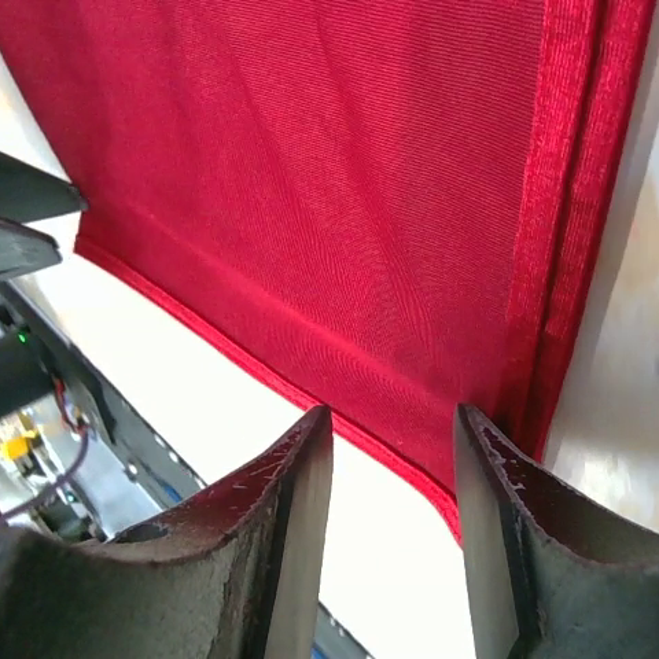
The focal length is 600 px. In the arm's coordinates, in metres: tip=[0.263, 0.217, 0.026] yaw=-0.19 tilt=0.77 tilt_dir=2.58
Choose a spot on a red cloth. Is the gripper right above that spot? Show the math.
Red cloth: pixel (342, 158)
Spot straight below the gripper: (427, 390)
Offset right in the picture ≈ -0.026 m
Offset up in the picture ≈ 0.056 m
Picture right, in the arm's axes = (cos(yaw), sin(yaw)) = (cos(-0.19), sin(-0.19)) = (0.982, -0.189)
Picture up, in the arm's axes = (-sin(yaw), cos(yaw)) = (0.189, 0.982)
Move = offset right * picture right + offset up * picture up = -0.026 * (0.982, -0.189) + 0.056 * (0.189, 0.982) = (-0.015, 0.060) m
New position = tip + move = (0.263, 0.217) + (-0.015, 0.060) = (0.248, 0.277) m
Length of the move = sqrt((-0.015)^2 + 0.060^2) = 0.062 m
Lined up (within 0.02 m)? 0.062 >= 0.02, so no
